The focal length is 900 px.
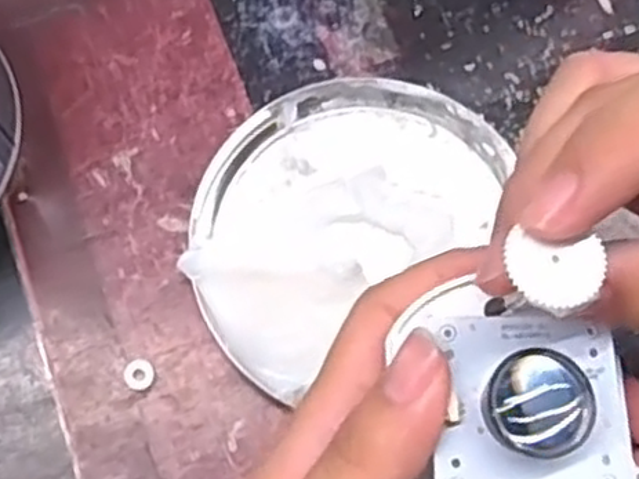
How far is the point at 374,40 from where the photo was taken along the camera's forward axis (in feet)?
1.204

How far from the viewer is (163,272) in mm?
338

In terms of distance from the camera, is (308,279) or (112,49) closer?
(308,279)

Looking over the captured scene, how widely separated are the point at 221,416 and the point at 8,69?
162 millimetres

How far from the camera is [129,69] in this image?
36.3 cm

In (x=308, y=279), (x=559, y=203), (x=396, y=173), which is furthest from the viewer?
(x=396, y=173)

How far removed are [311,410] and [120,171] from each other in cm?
15.3

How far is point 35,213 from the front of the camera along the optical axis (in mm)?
341

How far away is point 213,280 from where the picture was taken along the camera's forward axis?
31.7 cm

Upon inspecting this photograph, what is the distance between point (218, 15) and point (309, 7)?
0.126 ft

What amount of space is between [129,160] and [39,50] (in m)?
0.063

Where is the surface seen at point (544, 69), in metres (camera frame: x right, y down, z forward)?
(0.092, -0.069, 0.363)

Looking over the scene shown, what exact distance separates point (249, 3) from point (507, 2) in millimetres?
109

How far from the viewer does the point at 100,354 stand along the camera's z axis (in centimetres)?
32.8

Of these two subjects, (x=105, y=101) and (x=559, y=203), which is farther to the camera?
(x=105, y=101)

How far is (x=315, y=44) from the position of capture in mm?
366

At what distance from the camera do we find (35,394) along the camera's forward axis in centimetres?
32.4

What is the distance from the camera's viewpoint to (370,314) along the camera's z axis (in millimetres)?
246

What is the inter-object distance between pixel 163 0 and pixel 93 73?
4.4cm

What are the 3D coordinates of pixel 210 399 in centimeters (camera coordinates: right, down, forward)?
(-3.9, 5.7, 32.4)

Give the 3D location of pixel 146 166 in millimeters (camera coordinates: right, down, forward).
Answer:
(-67, -29, 348)

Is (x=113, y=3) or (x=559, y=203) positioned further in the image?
(x=113, y=3)

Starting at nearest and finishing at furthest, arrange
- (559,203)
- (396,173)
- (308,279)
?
(559,203) → (308,279) → (396,173)
